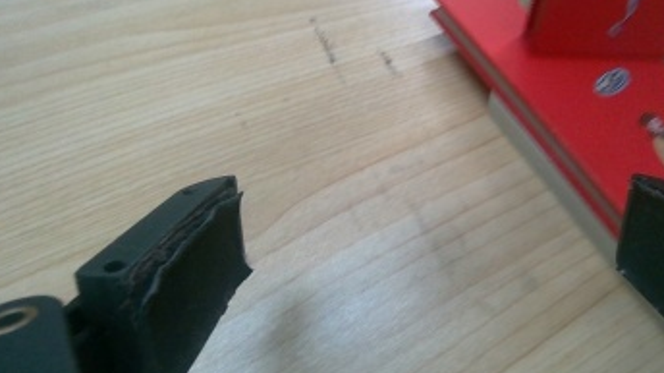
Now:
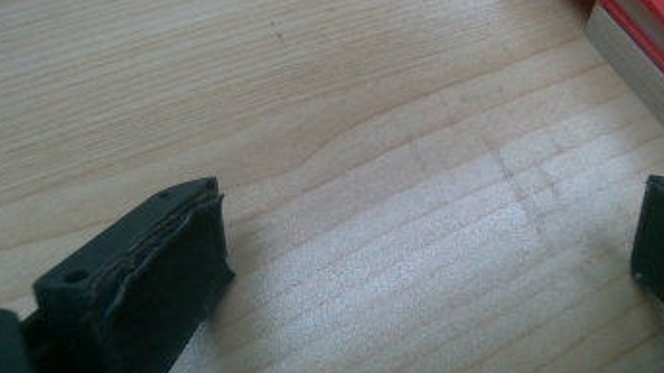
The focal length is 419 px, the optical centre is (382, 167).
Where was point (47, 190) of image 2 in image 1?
[54, 265]
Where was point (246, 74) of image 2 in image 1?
[217, 158]
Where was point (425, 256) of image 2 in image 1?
[362, 299]
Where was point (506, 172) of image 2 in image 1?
[425, 229]
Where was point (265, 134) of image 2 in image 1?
hidden
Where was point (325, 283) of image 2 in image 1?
[285, 326]
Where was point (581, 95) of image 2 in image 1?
[483, 163]
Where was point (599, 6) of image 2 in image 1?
[493, 93]
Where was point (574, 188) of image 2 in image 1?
[476, 238]
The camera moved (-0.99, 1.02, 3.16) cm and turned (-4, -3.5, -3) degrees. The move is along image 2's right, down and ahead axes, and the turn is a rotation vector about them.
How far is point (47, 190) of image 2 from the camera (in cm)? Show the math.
In image 1: (54, 265)
Lens distortion: small
With the camera's turn undone = (54, 265) rotated by (4, 3.5, 3) degrees = (93, 215)
Shift in x = 93 − 47 = 46 px
Pixels from centre = 93 − 382 = -289 px
Depth = (focal length × move right − pixels from centre × move ahead) / shift = (419 × (-0.99) − (-289) × 3.16) / 46 = (-414.81 − (-913.24)) / 46 = 498.43 / 46 = 10.8 cm
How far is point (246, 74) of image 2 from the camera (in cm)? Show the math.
In image 1: (217, 158)
Lens distortion: small
With the camera's turn undone = (217, 158) rotated by (4, 3.5, 3) degrees = (247, 121)
Shift in y = 121 − 74 = 47 px
Pixels from centre = 121 − 167 = -46 px
Depth = (focal length × move down − pixels from centre × move ahead) / shift = (419 × 1.02 − (-46) × 3.16) / 47 = (427.38 − (-145.36)) / 47 = 572.74 / 47 = 12.2 cm
